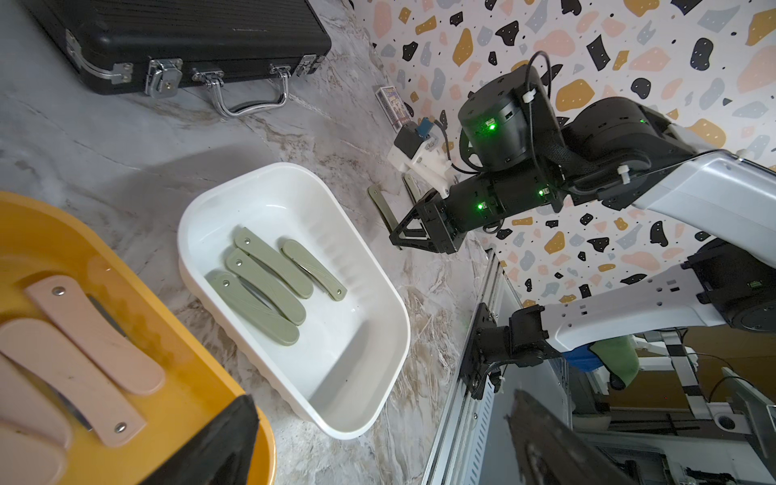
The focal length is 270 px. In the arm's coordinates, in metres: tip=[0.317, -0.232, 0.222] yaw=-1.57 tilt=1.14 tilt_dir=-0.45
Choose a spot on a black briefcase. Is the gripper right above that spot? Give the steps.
Black briefcase: at (149, 46)
Where the gripper would land: (216, 407)
Error right in the picture ≈ -0.128 m
Error up in the picture ≈ 0.241 m
Picture right, in the arm's axes = (cos(yaw), sin(yaw)) = (cos(-1.57), sin(-1.57)) = (0.001, -1.000)
Picture up, in the arm's axes = (-sin(yaw), cos(yaw)) = (1.000, 0.001)
Move = error right × picture right + error up × picture up = -0.128 × (0.001, -1.000) + 0.241 × (1.000, 0.001) = (0.241, 0.128) m
Goal = tip + move = (0.317, -0.232) + (0.241, 0.128) = (0.558, -0.104) m
Distance to move = √(0.241² + 0.128²) = 0.273 m
Lined up (within 0.02 m)? 0.273 ≥ 0.02, so no
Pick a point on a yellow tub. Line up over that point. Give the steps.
Yellow tub: at (200, 386)
Where the gripper would land: (216, 407)
Error right in the picture ≈ -0.019 m
Error up in the picture ≈ 0.013 m
Picture right, in the arm's axes = (cos(yaw), sin(yaw)) = (cos(-1.57), sin(-1.57)) = (0.001, -1.000)
Picture up, in the arm's axes = (-sin(yaw), cos(yaw)) = (1.000, 0.001)
Move = error right × picture right + error up × picture up = -0.019 × (0.001, -1.000) + 0.013 × (1.000, 0.001) = (0.013, 0.019) m
Goal = tip + move = (0.317, -0.232) + (0.013, 0.019) = (0.330, -0.213) m
Distance to move = √(0.013² + 0.019²) = 0.023 m
Already lined up (within 0.02 m)? 0.023 ≥ 0.02, so no
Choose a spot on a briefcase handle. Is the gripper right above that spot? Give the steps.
Briefcase handle: at (211, 78)
Where the gripper would land: (216, 407)
Error right in the picture ≈ -0.087 m
Error up in the picture ≈ 0.282 m
Picture right, in the arm's axes = (cos(yaw), sin(yaw)) = (cos(-1.57), sin(-1.57)) = (0.001, -1.000)
Picture up, in the arm's axes = (-sin(yaw), cos(yaw)) = (1.000, 0.001)
Move = error right × picture right + error up × picture up = -0.087 × (0.001, -1.000) + 0.282 × (1.000, 0.001) = (0.282, 0.087) m
Goal = tip + move = (0.317, -0.232) + (0.282, 0.087) = (0.599, -0.145) m
Distance to move = √(0.282² + 0.087²) = 0.295 m
Lined up (within 0.02 m)? 0.295 ≥ 0.02, so no
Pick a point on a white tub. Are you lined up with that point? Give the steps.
White tub: at (332, 374)
Where the gripper would land: (216, 407)
Error right in the picture ≈ 0.116 m
Error up in the picture ≈ 0.031 m
Picture right, in the arm's axes = (cos(yaw), sin(yaw)) = (cos(-1.57), sin(-1.57)) = (0.001, -1.000)
Picture up, in the arm's axes = (-sin(yaw), cos(yaw)) = (1.000, 0.001)
Move = error right × picture right + error up × picture up = 0.116 × (0.001, -1.000) + 0.031 × (1.000, 0.001) = (0.031, -0.116) m
Goal = tip + move = (0.317, -0.232) + (0.031, -0.116) = (0.348, -0.348) m
Distance to move = √(0.031² + (-0.116)²) = 0.120 m
Lined up (within 0.02 m)? 0.120 ≥ 0.02, so no
